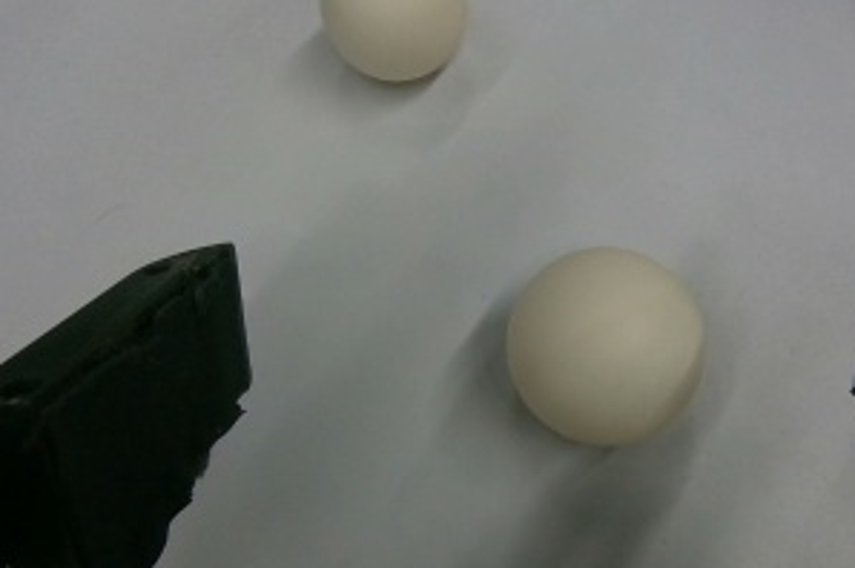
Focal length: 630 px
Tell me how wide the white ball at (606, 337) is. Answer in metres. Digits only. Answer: 0.037
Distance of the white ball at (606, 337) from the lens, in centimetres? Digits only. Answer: 11.3
